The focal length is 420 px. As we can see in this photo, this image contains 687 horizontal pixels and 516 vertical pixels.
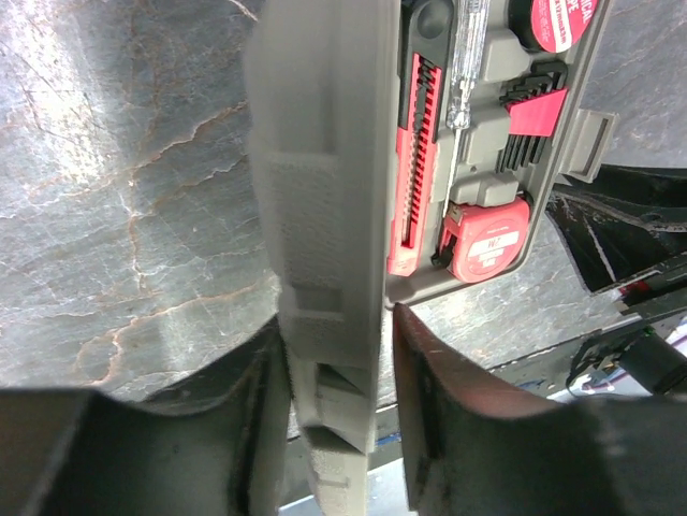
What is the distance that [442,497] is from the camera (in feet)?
0.232

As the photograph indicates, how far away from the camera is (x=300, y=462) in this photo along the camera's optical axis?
39.1 cm

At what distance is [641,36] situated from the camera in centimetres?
25.4

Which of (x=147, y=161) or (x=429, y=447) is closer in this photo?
(x=429, y=447)

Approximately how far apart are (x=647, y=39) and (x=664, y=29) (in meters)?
0.012

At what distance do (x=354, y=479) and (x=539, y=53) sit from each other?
213mm

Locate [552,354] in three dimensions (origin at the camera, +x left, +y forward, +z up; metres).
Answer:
(-0.238, 0.492, -0.112)

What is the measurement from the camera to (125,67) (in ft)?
0.518

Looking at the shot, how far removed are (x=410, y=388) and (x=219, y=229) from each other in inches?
5.90

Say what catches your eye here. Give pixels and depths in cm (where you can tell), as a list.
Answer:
- clear-handled screwdriver [464, 54]
- red tape measure [488, 239]: 26.5 cm
- grey lid [322, 161]: 8.2 cm
- red cutter [413, 161]: 21.7 cm

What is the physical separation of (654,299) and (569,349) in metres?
0.303

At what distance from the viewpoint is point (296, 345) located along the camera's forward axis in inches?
4.47

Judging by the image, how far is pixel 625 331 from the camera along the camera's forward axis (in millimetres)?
530

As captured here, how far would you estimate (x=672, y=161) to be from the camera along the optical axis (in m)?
0.353

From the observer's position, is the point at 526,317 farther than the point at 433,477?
Yes

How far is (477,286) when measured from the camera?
13.53 inches

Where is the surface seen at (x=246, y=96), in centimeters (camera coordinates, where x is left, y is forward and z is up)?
(4.5, 18.2, 7.1)
